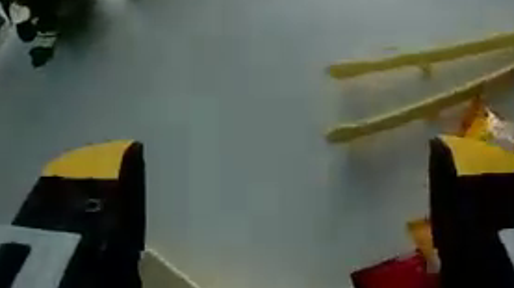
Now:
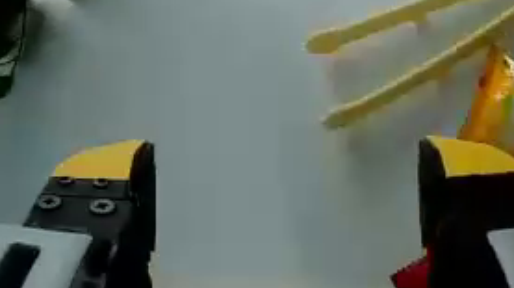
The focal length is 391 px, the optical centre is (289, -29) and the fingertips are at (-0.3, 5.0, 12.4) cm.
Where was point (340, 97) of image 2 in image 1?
[345, 118]
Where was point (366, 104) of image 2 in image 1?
[365, 128]
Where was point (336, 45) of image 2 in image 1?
[350, 75]
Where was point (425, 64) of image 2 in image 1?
[422, 102]
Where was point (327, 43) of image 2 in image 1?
[342, 72]
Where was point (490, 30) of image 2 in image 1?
[483, 83]
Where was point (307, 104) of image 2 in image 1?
[313, 120]
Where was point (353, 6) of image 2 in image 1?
[372, 45]
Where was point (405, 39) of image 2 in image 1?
[409, 80]
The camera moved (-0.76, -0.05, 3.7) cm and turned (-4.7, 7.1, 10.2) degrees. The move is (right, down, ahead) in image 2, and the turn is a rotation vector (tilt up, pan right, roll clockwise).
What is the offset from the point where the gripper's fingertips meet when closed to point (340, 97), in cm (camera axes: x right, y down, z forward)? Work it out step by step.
Match in image 1: (345, 118)
Lens distortion: too large to triangulate
Depth by eye ≈ 19.9 cm
Right of the camera ≈ 2.7 cm
Down from the camera ≈ 6.7 cm
From the fingertips = (right, down, depth) - fingertips = (2.7, 6.7, 19.9) - (-0.3, 5.0, 12.4) = (3.0, 1.7, 7.5) cm
Would closing now pinch that exact spot? no
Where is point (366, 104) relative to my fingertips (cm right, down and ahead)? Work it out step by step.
Match in image 1: (365, 128)
Lens distortion: too large to triangulate
Depth by eye ≈ 17.4 cm
Right of the camera ≈ 3.6 cm
Down from the camera ≈ 6.3 cm
From the fingertips = (right, down, depth) - fingertips = (3.6, 6.3, 17.4) - (-0.3, 5.0, 12.4) = (3.9, 1.3, 5.0) cm
Would closing now pinch that exact spot? no
